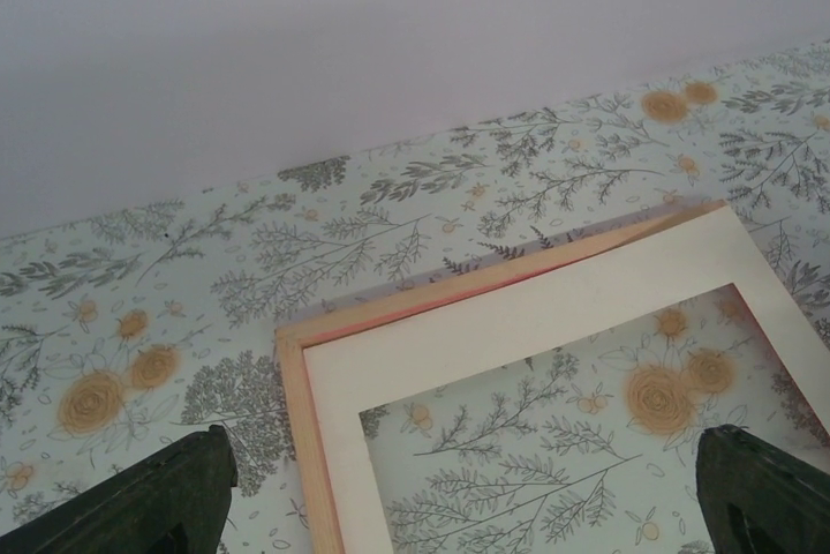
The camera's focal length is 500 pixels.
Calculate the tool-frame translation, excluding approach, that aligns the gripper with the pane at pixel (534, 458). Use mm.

Right: 45 mm; down: 156 mm.

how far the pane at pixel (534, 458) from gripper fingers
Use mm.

About 225 mm.

